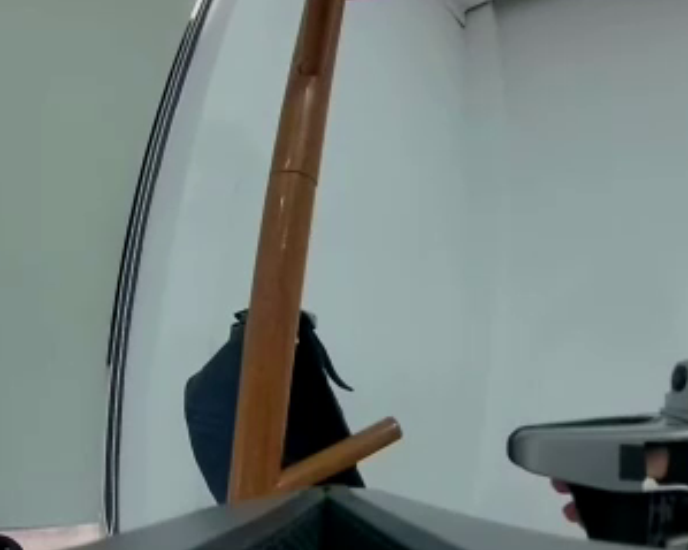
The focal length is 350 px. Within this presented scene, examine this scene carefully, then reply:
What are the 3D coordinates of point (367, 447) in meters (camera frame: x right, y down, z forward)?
(0.016, 0.111, 0.207)

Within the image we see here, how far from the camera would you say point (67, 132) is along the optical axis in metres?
0.577

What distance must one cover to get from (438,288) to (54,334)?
949mm

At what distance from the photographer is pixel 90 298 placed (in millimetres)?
594

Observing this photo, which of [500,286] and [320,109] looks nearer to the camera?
[320,109]

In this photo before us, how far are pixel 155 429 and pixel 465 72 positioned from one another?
1527 mm

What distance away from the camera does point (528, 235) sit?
1.037m

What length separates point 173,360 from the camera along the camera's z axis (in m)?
0.512

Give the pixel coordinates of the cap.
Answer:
[215,406]

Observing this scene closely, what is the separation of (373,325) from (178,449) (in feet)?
1.634

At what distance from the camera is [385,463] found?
2.628 ft

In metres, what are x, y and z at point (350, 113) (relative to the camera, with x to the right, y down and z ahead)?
(0.020, -0.392, 0.822)

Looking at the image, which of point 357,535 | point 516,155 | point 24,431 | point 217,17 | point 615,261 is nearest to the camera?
point 357,535

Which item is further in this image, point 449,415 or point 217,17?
point 449,415

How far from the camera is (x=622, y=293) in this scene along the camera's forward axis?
0.850 meters

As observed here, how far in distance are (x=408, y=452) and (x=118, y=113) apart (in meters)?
1.095

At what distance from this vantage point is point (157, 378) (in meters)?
0.491

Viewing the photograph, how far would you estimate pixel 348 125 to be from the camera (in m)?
0.813
